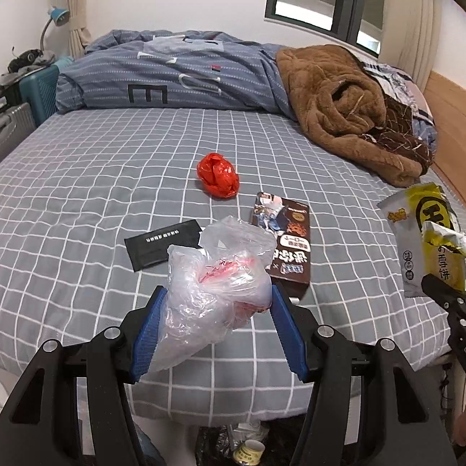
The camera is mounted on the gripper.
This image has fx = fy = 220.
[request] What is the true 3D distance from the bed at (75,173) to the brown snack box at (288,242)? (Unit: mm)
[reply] 470mm
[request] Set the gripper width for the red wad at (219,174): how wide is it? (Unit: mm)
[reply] 65mm
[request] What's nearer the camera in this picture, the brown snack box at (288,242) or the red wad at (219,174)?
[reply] the brown snack box
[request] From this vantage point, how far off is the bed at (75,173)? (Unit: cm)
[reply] 42.3cm
